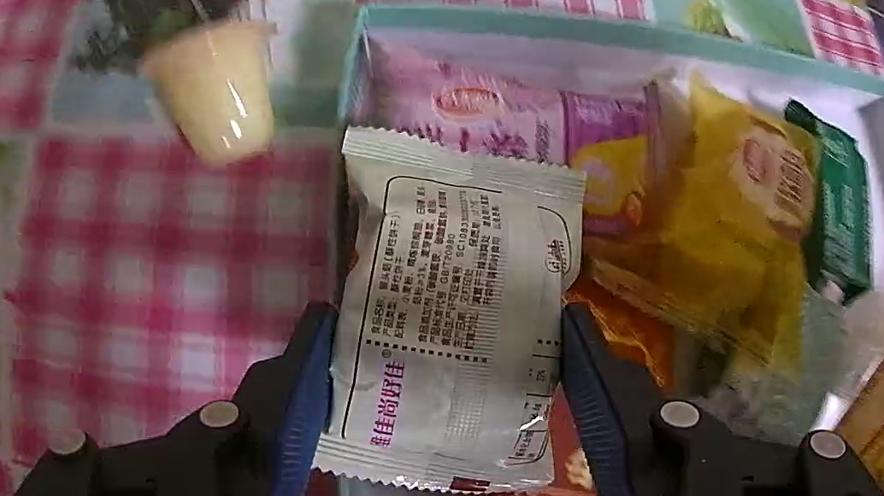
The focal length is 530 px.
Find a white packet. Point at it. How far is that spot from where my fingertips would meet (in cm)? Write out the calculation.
Where the fingertips would meet: pixel (442, 317), depth ≈ 13.1 cm
White packet: pixel (467, 248), depth ≈ 11.1 cm
Ahead = object depth - fingertip depth = 11.1 - 13.1 = -2.0 cm
Right of the fingertips ≈ 0.5 cm
Down from the fingertips ≈ -2.1 cm
Straight-line distance = √(ahead² + right² + down²) = √((-2.0)² + 0.5² + (-2.1)²) = 2.9 cm
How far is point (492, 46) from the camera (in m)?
0.174
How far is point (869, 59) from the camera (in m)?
0.247
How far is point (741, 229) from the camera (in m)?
0.127
